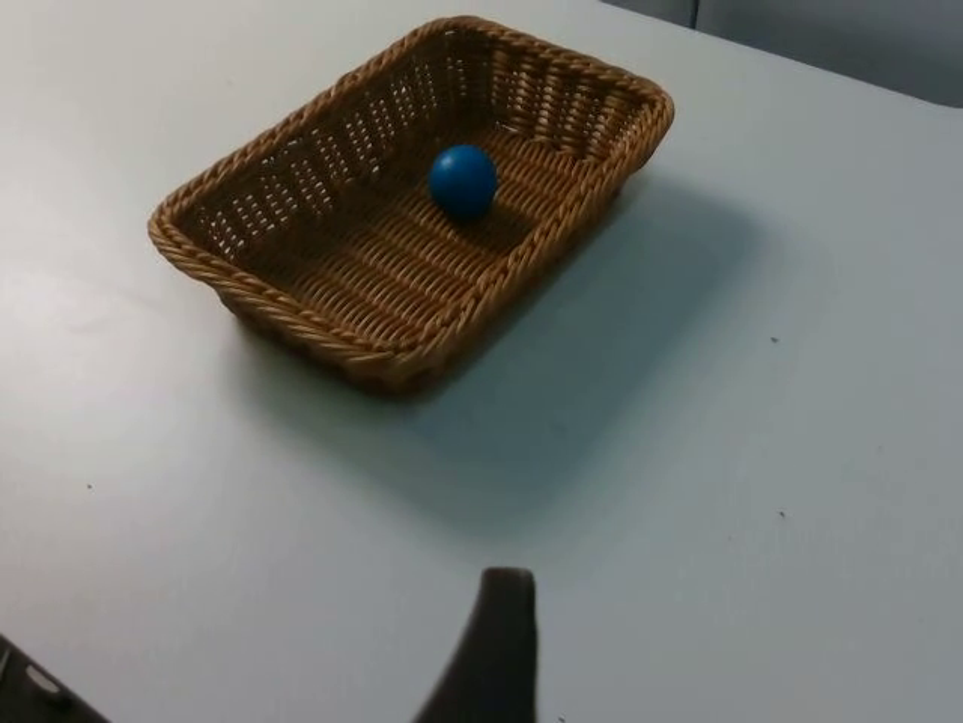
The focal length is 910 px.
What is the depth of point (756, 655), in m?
0.407
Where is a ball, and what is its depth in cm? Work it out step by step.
Location: (462, 179)
Opposite edges: (463, 145), (463, 220)
Size in pixels = 220 - 145 = 75 px
Actual size: about 4.6 cm
Distance = focal length * actual size / size in pixels = 910 * 4.6 / 75 = 55.8 cm
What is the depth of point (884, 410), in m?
0.499
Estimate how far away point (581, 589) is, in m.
0.428
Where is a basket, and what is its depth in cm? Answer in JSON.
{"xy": [316, 232], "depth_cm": 58.1}
